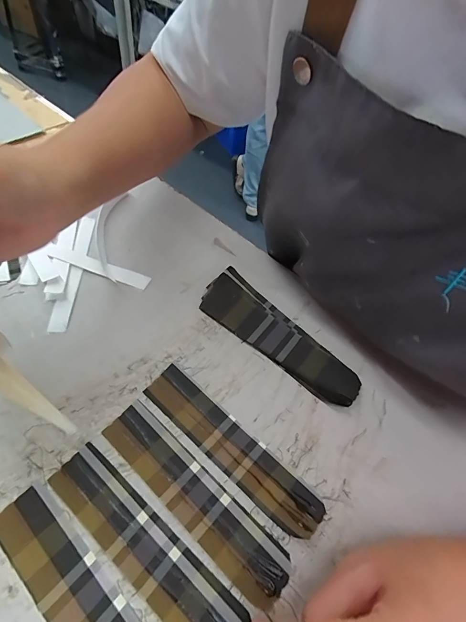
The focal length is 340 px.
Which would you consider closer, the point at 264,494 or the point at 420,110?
the point at 420,110

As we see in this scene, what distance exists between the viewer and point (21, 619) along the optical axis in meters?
0.175

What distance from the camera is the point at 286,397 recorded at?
0.257 meters

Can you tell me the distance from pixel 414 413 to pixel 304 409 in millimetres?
83

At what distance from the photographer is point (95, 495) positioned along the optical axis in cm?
21.1

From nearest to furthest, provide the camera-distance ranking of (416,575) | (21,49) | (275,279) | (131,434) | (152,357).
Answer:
(416,575), (131,434), (152,357), (275,279), (21,49)

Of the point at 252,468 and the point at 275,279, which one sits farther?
the point at 275,279

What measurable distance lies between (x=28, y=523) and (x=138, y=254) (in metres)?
0.225

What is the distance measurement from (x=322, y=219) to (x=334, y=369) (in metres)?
0.116

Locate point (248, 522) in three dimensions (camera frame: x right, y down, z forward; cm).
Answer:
(0.9, 12.9, 20.9)

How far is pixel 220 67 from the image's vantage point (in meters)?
0.254

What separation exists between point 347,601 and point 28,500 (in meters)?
0.184

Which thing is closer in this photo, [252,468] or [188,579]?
[188,579]

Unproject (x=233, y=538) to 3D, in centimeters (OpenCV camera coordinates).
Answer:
(0.0, 13.5, 20.4)

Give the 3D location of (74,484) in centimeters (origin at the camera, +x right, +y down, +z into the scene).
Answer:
(-10.0, 10.9, 21.5)

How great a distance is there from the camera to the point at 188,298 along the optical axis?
305 millimetres

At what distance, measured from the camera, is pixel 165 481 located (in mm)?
218

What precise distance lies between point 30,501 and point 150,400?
90 millimetres

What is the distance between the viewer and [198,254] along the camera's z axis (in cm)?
33.7

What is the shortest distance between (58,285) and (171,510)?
0.200m

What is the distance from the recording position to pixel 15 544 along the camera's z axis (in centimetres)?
19.3

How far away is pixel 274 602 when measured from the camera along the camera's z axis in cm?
18.8

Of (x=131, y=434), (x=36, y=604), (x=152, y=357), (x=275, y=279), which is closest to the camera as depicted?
(x=36, y=604)
